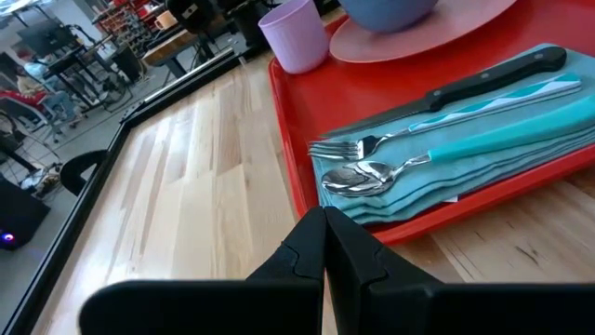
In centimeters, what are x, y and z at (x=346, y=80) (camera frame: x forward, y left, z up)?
(39.6, -6.2, 11.8)

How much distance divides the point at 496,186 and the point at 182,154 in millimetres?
430

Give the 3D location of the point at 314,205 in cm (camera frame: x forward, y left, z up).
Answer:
(25.8, -1.3, -3.0)

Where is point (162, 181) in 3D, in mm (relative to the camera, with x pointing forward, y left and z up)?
(446, 204, -17)

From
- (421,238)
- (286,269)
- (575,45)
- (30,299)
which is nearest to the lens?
(286,269)

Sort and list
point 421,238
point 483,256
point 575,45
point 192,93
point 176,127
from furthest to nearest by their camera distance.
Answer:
1. point 192,93
2. point 176,127
3. point 575,45
4. point 421,238
5. point 483,256

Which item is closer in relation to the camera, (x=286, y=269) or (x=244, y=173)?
(x=286, y=269)

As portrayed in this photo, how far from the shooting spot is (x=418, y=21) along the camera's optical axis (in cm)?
38.8

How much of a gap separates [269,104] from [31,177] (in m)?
4.453

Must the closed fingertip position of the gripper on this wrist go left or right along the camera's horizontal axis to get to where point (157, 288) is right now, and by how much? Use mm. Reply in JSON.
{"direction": "left", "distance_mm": 27}

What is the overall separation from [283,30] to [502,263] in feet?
1.201

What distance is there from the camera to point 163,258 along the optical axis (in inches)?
12.56

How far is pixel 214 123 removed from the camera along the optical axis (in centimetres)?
51.4

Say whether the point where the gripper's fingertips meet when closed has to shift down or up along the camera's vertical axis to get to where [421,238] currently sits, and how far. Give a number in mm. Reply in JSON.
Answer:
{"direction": "down", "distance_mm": 28}

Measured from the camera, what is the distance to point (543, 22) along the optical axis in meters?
0.301

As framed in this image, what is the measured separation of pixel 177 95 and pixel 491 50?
62.9 centimetres

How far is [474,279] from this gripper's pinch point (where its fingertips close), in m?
0.121

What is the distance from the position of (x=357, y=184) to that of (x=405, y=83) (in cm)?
15.9

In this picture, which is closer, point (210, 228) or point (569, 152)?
point (569, 152)

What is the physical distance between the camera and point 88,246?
405 millimetres

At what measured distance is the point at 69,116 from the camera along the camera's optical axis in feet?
14.960

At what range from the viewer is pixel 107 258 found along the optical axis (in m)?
0.366

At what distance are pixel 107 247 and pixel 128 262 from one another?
2.65 inches

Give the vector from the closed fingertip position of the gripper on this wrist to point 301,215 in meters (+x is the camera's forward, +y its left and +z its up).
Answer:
(0.139, 0.008, -0.018)

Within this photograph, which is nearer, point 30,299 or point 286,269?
point 286,269

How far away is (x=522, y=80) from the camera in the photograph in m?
0.249

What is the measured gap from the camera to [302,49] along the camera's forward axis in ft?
1.382
